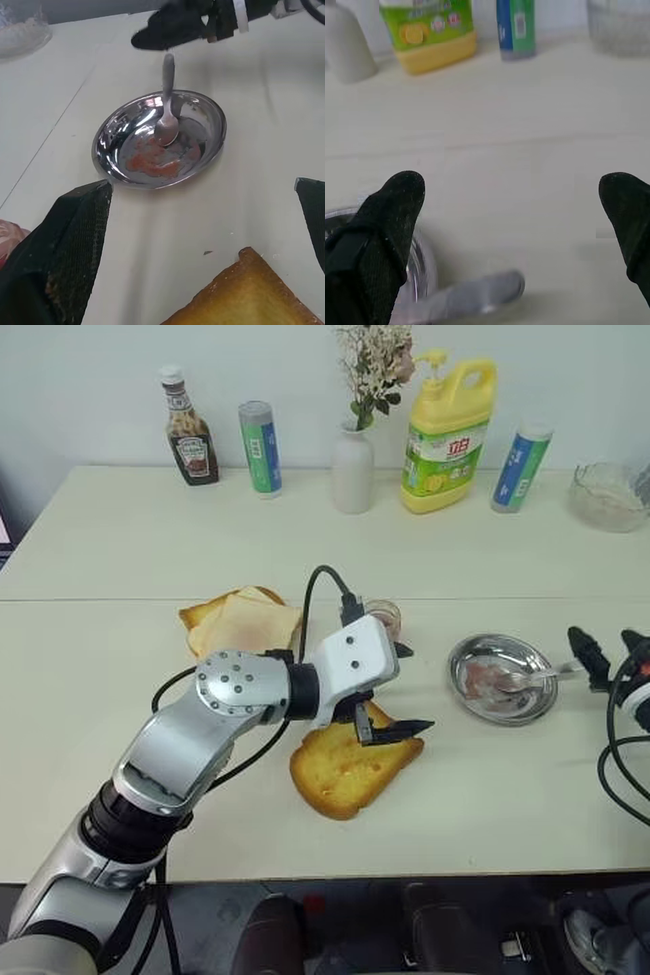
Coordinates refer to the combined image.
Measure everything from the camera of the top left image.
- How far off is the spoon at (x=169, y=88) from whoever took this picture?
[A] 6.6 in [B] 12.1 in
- [B] 12.1 in
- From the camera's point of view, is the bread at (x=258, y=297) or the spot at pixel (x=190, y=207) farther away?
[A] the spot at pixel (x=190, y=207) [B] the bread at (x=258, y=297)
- [A] the spot at pixel (x=190, y=207)
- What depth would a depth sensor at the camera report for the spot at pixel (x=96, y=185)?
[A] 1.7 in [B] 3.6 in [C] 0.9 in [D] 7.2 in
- [B] 3.6 in
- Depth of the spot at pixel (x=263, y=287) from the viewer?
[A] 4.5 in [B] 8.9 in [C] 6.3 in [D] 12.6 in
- [C] 6.3 in
